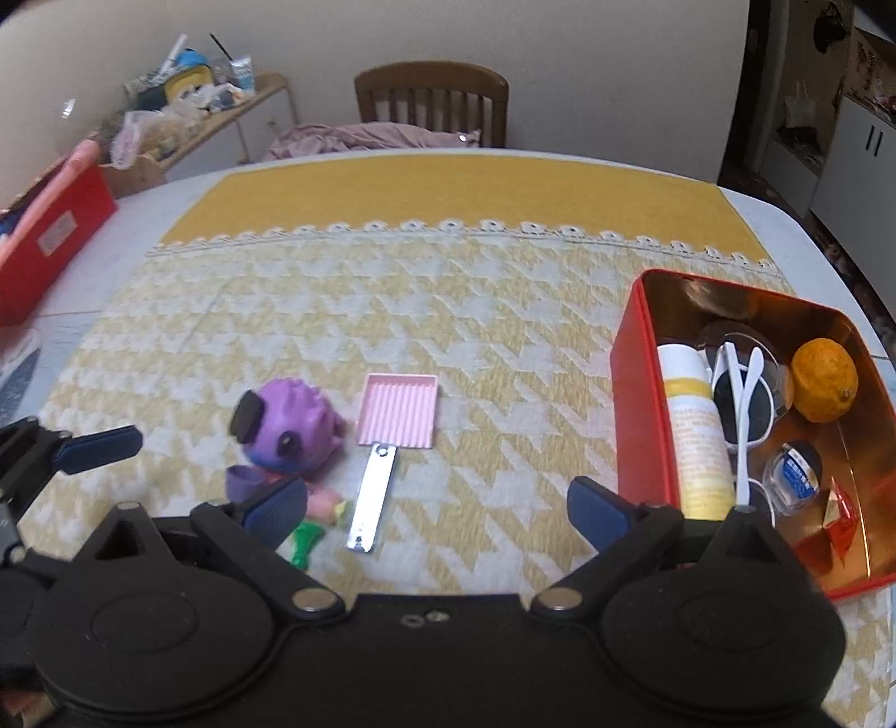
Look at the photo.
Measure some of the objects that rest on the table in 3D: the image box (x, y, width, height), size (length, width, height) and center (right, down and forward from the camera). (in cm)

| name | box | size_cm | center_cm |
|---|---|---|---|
| purple toy | [229, 379, 115, 96] | [5.0, 4.0, 5.0] | [-7.7, 3.8, 19.8] |

